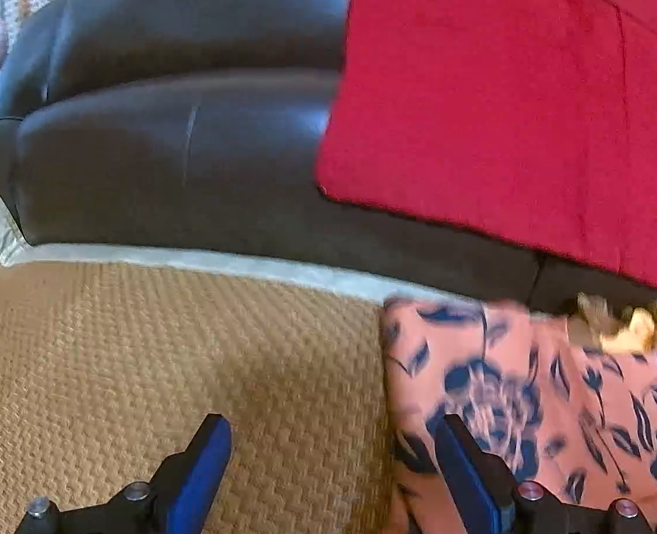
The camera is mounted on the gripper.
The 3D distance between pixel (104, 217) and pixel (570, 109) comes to 476mm.
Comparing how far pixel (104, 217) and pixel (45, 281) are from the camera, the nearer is pixel (45, 281).
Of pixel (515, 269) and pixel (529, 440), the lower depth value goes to pixel (529, 440).
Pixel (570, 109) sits 249mm from the camera.
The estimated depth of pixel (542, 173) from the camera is 264mm.
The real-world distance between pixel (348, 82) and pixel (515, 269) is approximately 218mm.
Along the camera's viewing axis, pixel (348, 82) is 285mm out.
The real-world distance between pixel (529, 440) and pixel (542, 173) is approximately 217mm.
